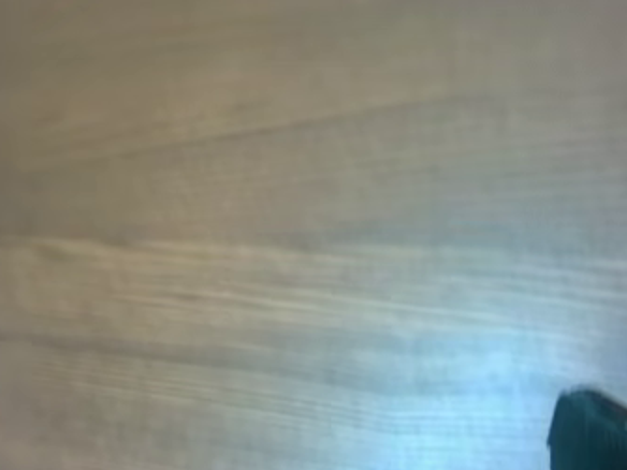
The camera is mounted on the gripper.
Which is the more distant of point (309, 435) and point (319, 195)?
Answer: Point (319, 195) is the more distant one.
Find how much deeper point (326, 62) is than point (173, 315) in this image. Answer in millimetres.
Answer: Close to 67 mm.
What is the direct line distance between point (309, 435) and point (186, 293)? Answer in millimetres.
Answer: approx 125 mm
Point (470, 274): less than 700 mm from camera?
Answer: yes
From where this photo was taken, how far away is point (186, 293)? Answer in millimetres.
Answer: That's 405 mm.
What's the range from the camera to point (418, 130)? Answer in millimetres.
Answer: 420 mm from the camera.
